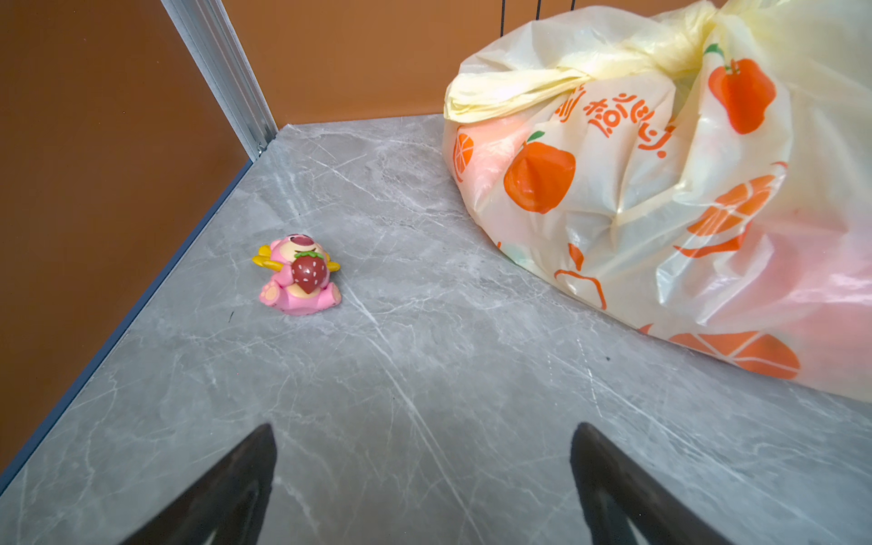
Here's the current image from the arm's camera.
Question: If the image were rotated by two quarter turns, would the plastic bag at pixel 655,150 sit on the left or right?
Answer: left

Question: If this photo were cropped to just its left half, would most of the plastic bag at pixel 655,150 survive the crop?
Answer: no

